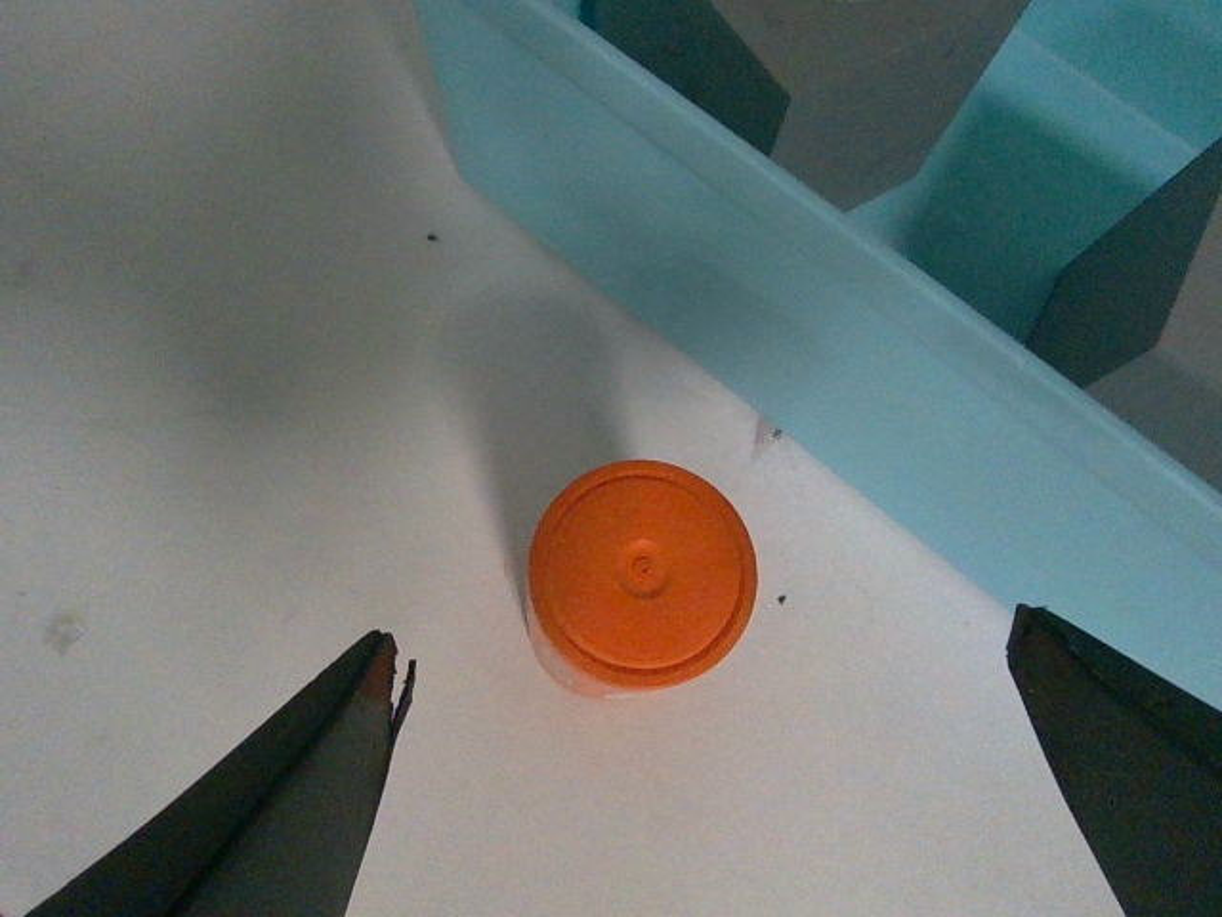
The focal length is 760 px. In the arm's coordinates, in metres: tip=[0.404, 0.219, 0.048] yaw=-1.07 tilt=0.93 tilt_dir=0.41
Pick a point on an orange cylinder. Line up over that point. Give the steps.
Orange cylinder: at (640, 575)
Spot straight below the gripper: (620, 683)
Offset right in the image ≈ 0.003 m
Offset up in the image ≈ 0.021 m
Image right, in the arm's axes = (cos(yaw), sin(yaw)) = (cos(-1.07), sin(-1.07)) = (0.480, -0.877)
Image up, in the arm's axes = (-sin(yaw), cos(yaw)) = (0.877, 0.480)
Move = offset right * image right + offset up * image up = 0.003 * (0.480, -0.877) + 0.021 * (0.877, 0.480) = (0.020, 0.007) m
Target = tip + move = (0.404, 0.219) + (0.020, 0.007) = (0.424, 0.226) m
Distance to move = sqrt(0.020^2 + 0.007^2) = 0.021 m
Lined up before moving (within 0.02 m)? 0.021 >= 0.02, so no
